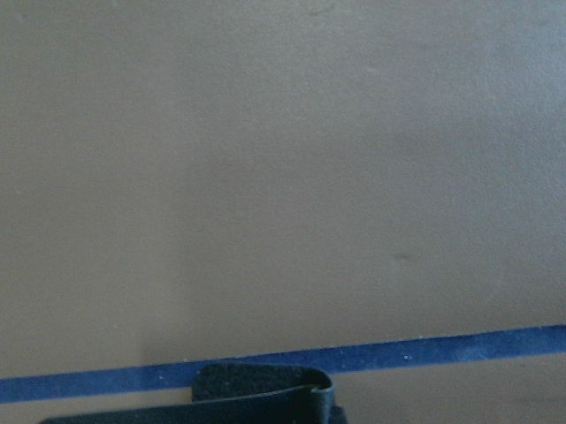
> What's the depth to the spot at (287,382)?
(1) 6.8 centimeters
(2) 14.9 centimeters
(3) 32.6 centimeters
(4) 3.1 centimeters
2
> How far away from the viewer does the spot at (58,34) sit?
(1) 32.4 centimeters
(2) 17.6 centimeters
2
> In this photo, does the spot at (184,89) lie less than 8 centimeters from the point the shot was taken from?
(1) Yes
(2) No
2
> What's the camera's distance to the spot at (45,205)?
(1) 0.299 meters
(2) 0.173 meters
2
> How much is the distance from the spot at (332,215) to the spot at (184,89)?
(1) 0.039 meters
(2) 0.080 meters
2
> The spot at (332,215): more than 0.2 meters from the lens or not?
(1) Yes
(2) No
2
